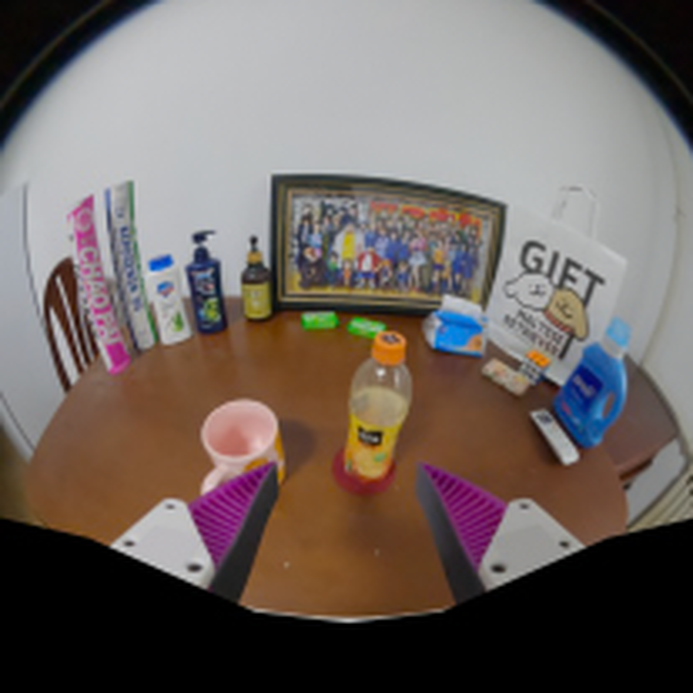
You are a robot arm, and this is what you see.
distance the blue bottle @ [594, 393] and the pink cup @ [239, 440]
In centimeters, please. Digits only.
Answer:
61.7
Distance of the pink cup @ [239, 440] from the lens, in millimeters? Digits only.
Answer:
379
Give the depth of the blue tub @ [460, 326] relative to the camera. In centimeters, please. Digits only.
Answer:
63.5
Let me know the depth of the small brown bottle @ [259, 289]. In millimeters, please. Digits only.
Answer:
660
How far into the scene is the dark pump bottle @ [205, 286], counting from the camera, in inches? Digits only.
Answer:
23.3
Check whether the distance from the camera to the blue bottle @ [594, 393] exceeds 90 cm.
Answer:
No.
